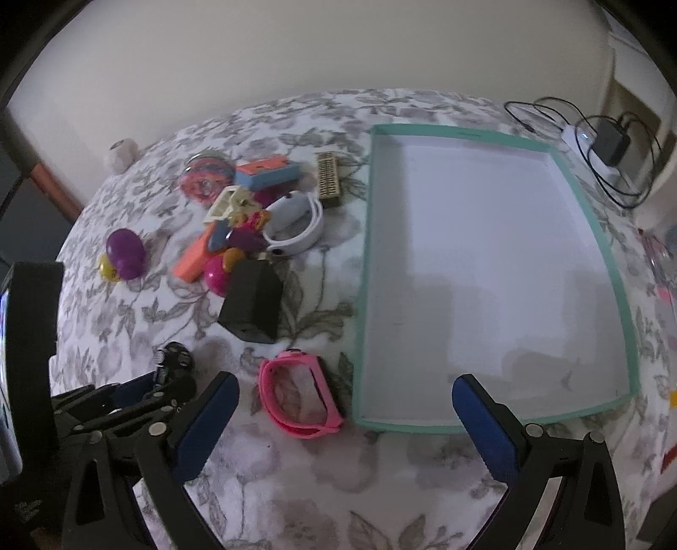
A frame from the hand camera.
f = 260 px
In this image, the depth of the surface at column 307, row 453 is roughly 15.3 centimetres.
The range from the camera to the surface at column 218, row 454 is 15.9 centimetres.
From where the picture was taken, the surface at column 435, row 299 is about 18.3 centimetres away.
